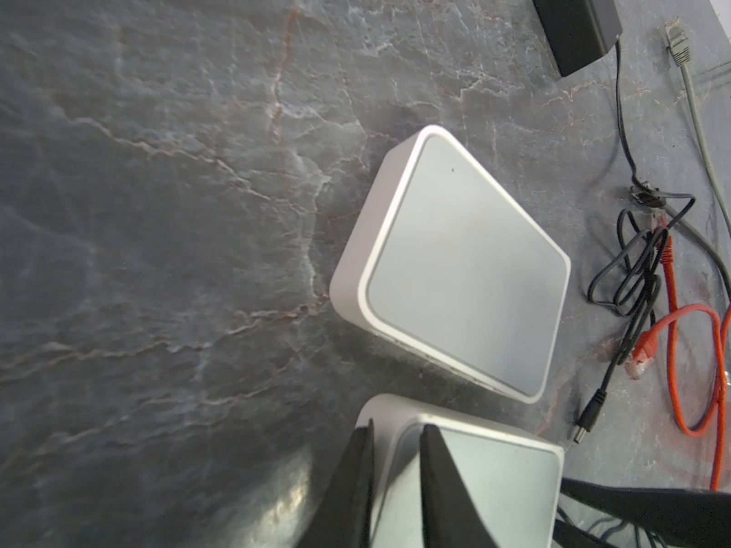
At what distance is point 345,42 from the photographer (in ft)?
0.370

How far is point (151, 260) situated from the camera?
0.086 metres

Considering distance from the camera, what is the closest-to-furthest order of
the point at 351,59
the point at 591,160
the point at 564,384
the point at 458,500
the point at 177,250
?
the point at 458,500 → the point at 177,250 → the point at 351,59 → the point at 564,384 → the point at 591,160

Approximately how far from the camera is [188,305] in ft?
0.294

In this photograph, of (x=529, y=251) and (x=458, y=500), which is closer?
(x=458, y=500)

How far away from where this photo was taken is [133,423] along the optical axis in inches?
3.30

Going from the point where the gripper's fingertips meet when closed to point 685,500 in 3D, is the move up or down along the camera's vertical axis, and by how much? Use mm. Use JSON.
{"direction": "down", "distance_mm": 41}

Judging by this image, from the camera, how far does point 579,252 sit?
19.0cm

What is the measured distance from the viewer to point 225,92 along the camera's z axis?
94 mm

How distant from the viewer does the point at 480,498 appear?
11.0 cm

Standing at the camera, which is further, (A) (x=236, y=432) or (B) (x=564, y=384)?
(B) (x=564, y=384)

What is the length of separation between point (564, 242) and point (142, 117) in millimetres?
208

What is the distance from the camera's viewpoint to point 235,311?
9.5cm

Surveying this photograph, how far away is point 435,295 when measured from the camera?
10.2 cm

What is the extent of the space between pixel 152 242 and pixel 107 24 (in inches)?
2.02

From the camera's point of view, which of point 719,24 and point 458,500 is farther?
point 719,24

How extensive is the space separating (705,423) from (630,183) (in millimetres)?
279

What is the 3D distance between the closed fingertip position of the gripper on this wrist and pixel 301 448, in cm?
3.0

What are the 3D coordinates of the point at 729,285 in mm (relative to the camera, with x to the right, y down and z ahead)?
(492, 14, 372)

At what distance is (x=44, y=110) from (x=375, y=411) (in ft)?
0.377

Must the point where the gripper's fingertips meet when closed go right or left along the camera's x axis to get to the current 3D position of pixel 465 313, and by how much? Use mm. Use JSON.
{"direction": "right", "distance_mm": 29}

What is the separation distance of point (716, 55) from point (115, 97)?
68.2 centimetres

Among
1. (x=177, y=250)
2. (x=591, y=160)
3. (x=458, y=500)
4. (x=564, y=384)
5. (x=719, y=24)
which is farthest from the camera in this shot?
(x=719, y=24)

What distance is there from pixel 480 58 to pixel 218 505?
197 mm

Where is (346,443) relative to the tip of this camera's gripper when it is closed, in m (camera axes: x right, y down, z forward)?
(-0.014, 0.006, 0.016)

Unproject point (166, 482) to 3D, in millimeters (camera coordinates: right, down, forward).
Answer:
(-52, 51, 87)

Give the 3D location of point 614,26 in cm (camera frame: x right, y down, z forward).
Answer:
(14.5, -13.5, 16.5)
